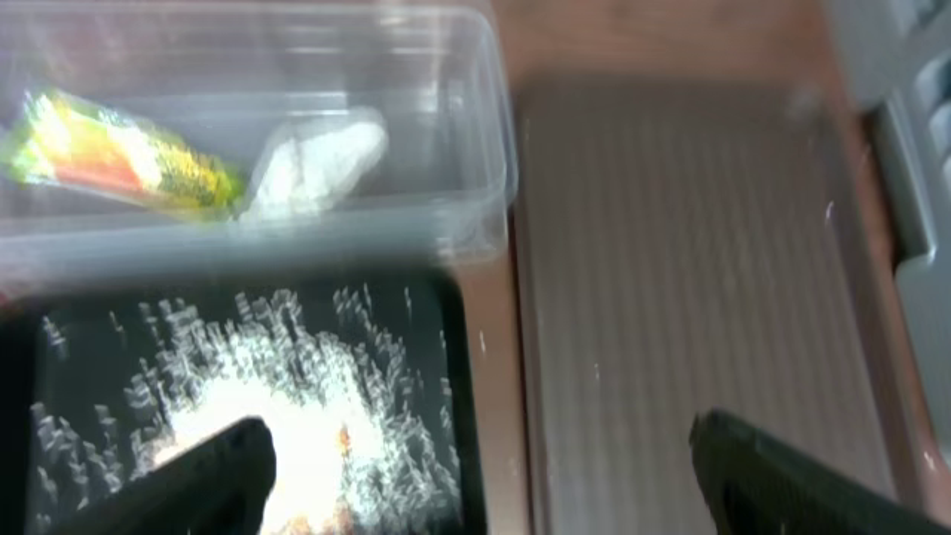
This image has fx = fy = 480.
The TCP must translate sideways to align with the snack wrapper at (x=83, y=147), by 0.259 meters left.
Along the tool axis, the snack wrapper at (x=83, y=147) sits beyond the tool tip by 0.245 meters.
